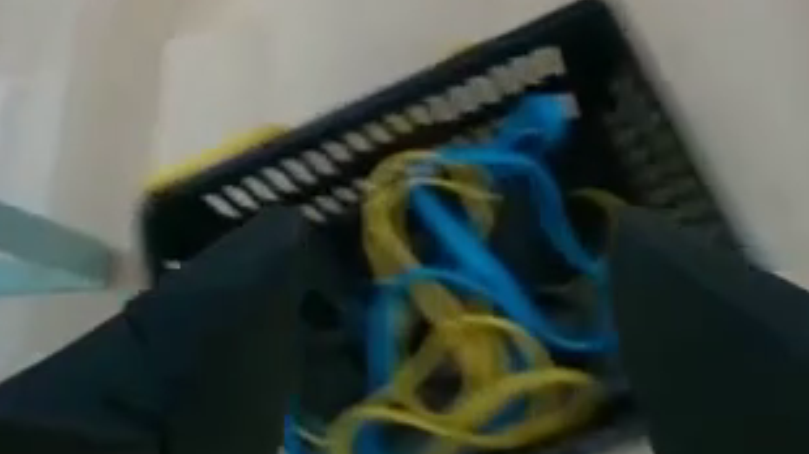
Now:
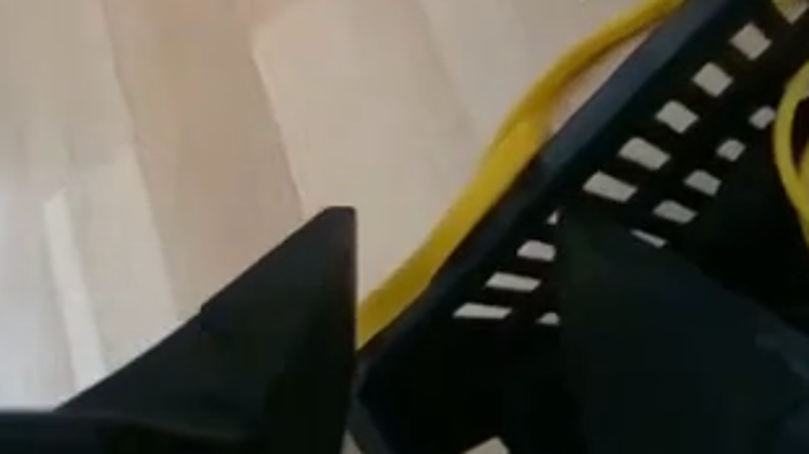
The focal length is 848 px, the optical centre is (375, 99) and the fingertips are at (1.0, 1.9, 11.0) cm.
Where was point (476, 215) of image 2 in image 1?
[230, 153]
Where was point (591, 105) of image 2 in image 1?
[302, 127]
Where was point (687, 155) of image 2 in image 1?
[341, 175]
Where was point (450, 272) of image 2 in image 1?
[206, 174]
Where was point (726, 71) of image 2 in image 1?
[367, 142]
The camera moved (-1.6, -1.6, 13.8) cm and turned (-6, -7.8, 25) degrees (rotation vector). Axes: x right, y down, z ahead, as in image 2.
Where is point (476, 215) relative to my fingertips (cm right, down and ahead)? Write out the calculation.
Match in image 1: (230, 153)
Lens distortion: small
Corrected for the turn = (230, 153) rotated by (6, 7.8, -25) degrees = (360, 97)
Shift in y = 97 - 215 = -118 px
Pixels from centre = 97 - 99 = -2 px
Depth = (focal length × move down - pixels from centre × move ahead) / shift = (848 × (-1.6) - (-2) × 13.8) / (-118) = (-1356.8 - (-27.6)) / (-118) = -1329.2 / (-118) = 11.3 cm
Right of the camera = (x - centre x) × depth / focal length = (476 - 375) × 11.3 / 848 = 1.3 cm
Down from the camera = (y - centre y) × depth / focal length = (215 - 99) × 11.3 / 848 = 1.5 cm
From the fingertips = (right, down, depth) - fingertips = (1.3, 1.5, 11.3) - (1.0, 1.9, 11.0) = (0.3, -0.4, 0.3) cm
Between the fingers? yes
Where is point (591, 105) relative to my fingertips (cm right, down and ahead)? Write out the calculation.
Match in image 1: (302, 127)
Lens distortion: small
Corrected for the turn = (302, 127) rotated by (6, 7.8, -25) degrees = (414, 44)
Shift in x = 414 - 591 = -177 px
Pixels from centre = 414 - 375 = 39 px
Depth = (focal length × move right - pixels from centre × move ahead) / shift = (848 × (-1.6) - 39 × 13.8) / (-177) = (-1356.8 - 538.2) / (-177) = -1895 / (-177) = 10.7 cm
Right of the camera = (x - centre x) × depth / focal length = (591 - 375) × 10.7 / 848 = 2.7 cm
Down from the camera = (y - centre y) × depth / focal length = (105 - 99) × 10.7 / 848 = 0.1 cm
From the fingertips = (right, down, depth) - fingertips = (2.7, 0.1, 10.7) - (1.0, 1.9, 11.0) = (1.7, -1.8, -0.3) cm
Between the fingers? maybe
